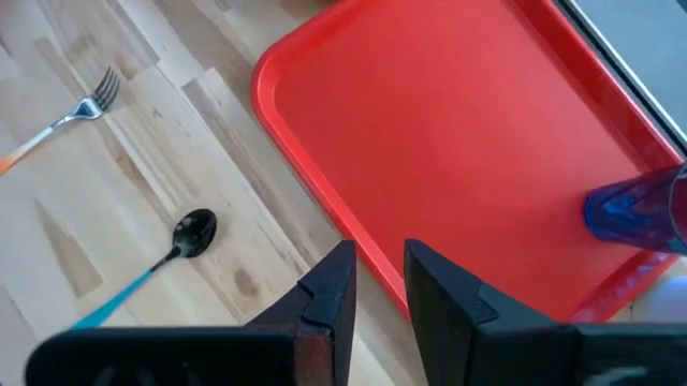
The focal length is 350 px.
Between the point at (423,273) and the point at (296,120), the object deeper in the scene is the point at (296,120).
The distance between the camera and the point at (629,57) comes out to 41.4 cm.
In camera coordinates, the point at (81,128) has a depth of 38.2 cm.
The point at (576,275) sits 39.0 cm from the camera.
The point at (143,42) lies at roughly 39.6 cm from the camera.
